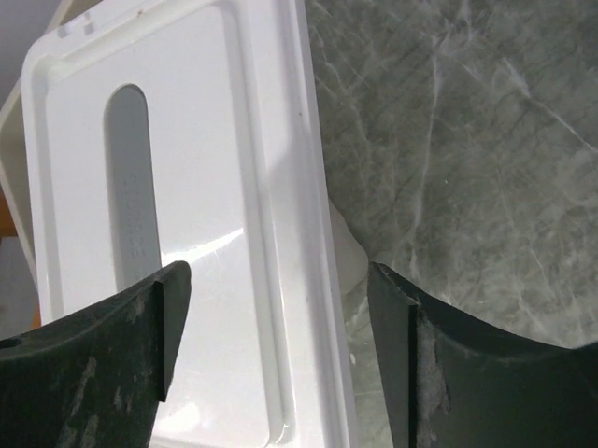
Given the gripper's current pointing direction, how far ahead of the fingertips is the white plastic lid @ <166, 84>?
I'd say 109 millimeters.
Need the left-right offset of the white plastic lid @ <166, 84> wrt the fingertips.
Roughly 61 millimeters to the left for the white plastic lid @ <166, 84>.
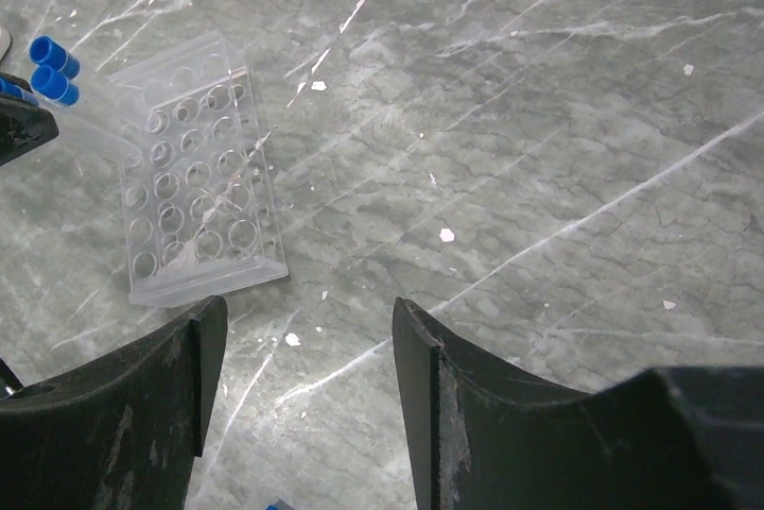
Given the gripper's current pointing direction, how far ahead of the fingertips is the bright blue cap @ <51, 55>?
I'd say 115 millimeters.
Need the left-right offset of the bright blue cap @ <51, 55> wrt the fingertips.
Roughly 117 millimeters to the left for the bright blue cap @ <51, 55>.
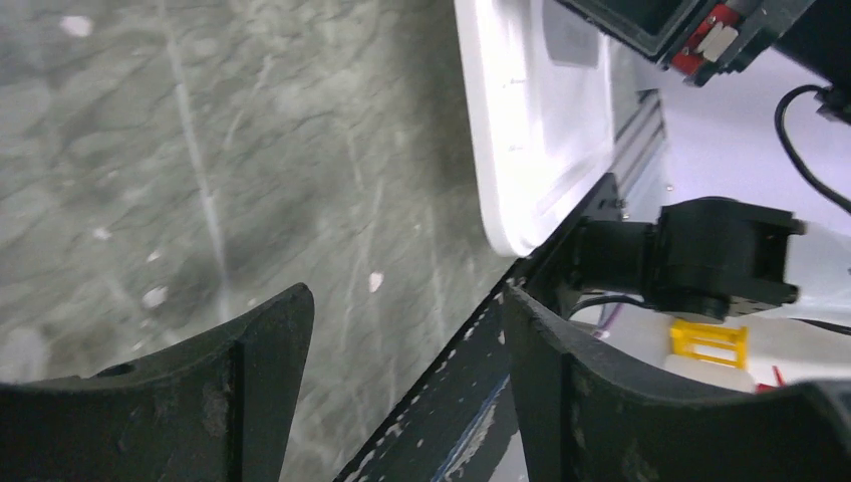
Given the gripper's current pointing direction, how far ahead of the fingertips is the white plastic lid @ <533, 50>?
I'd say 140 millimeters.
Need the left-right offset of the white plastic lid @ <533, 50> wrt the fingertips.
Roughly 62 millimeters to the right for the white plastic lid @ <533, 50>.
